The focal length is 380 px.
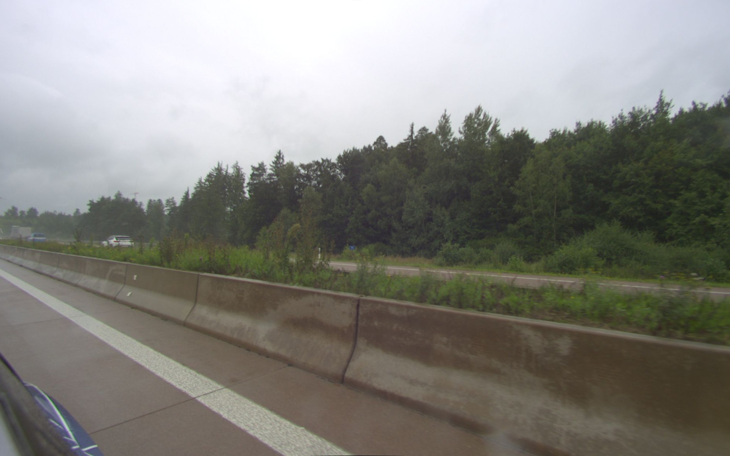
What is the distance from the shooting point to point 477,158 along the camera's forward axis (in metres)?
48.0

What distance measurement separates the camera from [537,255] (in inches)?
1509

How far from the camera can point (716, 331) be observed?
2.35 m

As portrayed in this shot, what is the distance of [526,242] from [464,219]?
27.6 feet

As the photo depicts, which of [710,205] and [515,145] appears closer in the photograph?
[710,205]

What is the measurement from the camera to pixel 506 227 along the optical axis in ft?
141

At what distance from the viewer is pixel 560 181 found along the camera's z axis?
3766 centimetres

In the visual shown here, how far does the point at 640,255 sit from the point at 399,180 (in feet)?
115

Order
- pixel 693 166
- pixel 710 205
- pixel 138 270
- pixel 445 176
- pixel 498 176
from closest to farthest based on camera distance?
pixel 138 270 < pixel 710 205 < pixel 693 166 < pixel 498 176 < pixel 445 176

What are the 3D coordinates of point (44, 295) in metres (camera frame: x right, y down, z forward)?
(-7.69, 1.64, 9.26)

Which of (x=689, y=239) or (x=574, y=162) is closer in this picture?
(x=689, y=239)

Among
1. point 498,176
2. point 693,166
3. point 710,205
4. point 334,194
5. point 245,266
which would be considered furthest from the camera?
point 334,194

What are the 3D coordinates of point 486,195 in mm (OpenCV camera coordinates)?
(14778, -3506, 44236)

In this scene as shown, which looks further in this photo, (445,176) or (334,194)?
(334,194)

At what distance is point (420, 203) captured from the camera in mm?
47433

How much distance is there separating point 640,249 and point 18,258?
120 ft

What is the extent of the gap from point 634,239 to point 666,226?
11.7 m

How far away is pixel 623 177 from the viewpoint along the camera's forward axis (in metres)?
36.7

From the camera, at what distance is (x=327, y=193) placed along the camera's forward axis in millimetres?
66154

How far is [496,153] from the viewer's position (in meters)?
44.3

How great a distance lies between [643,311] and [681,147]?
1699 inches

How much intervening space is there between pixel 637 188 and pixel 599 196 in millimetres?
3057

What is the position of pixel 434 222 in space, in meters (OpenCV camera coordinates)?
(9.28, -0.44, 46.64)
